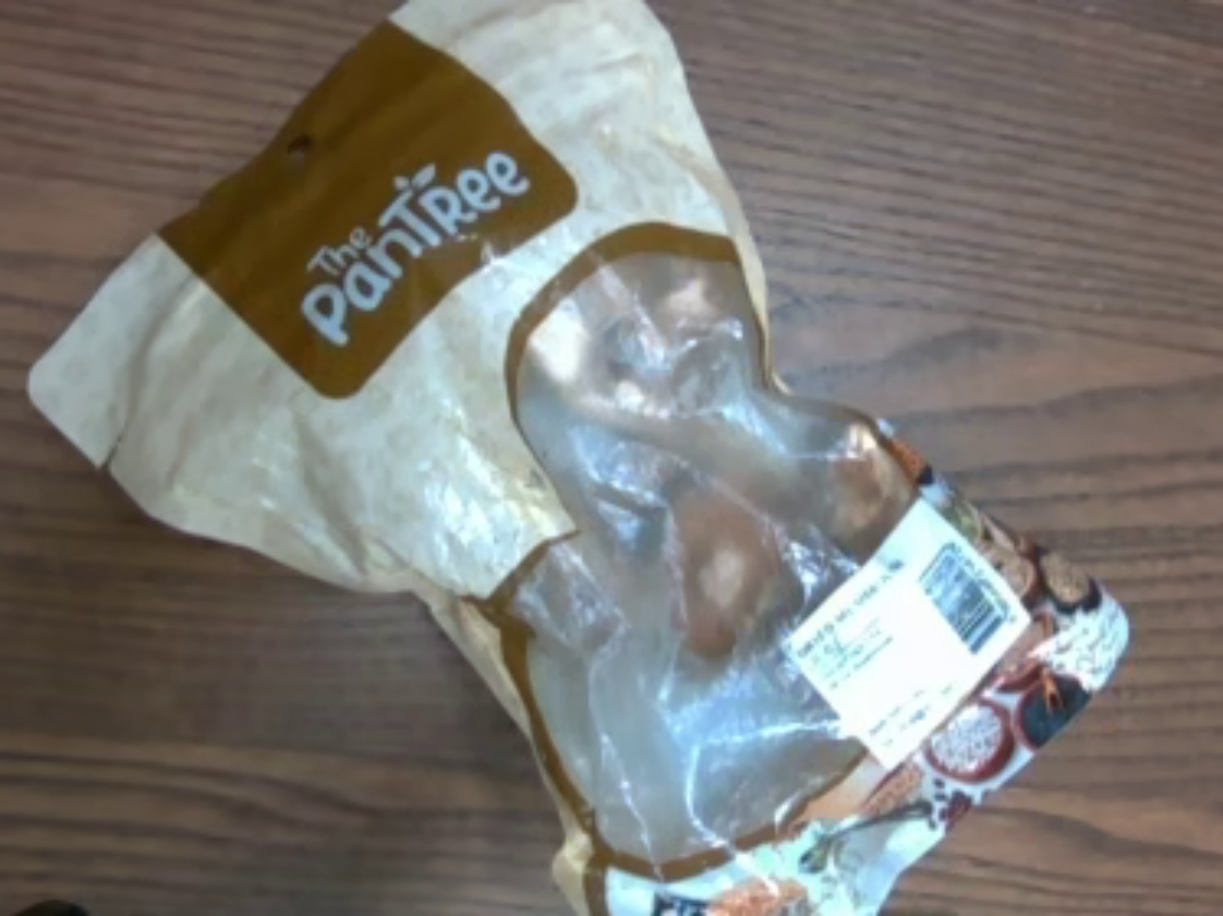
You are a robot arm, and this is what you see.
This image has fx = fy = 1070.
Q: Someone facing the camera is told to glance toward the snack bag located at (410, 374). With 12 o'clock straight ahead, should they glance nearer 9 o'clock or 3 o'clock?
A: 3 o'clock
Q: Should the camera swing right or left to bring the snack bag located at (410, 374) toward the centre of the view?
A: left
